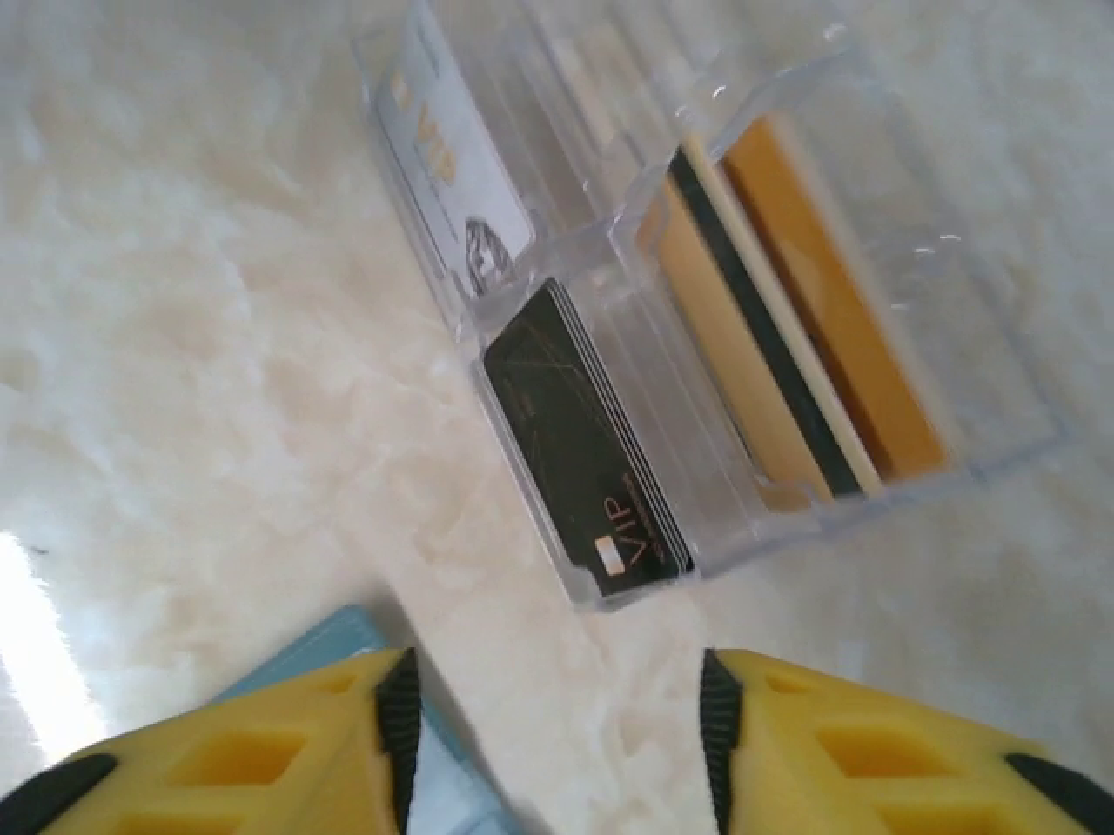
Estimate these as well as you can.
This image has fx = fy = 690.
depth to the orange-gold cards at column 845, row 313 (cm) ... 14.0
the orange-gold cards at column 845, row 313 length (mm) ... 83
